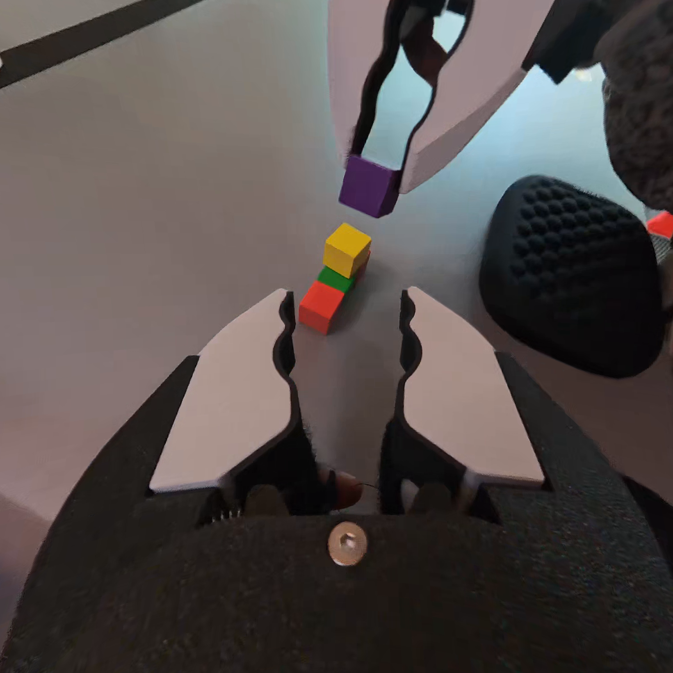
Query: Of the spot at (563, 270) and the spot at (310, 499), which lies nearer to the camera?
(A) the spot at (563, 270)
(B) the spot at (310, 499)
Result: (B)
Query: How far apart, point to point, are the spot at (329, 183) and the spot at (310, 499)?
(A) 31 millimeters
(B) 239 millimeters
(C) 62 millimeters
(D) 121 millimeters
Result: (B)
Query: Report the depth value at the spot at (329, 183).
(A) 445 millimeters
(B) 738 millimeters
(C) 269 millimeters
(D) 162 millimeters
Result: (C)
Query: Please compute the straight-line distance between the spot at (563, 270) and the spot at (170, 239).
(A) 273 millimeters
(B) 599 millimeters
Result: (A)
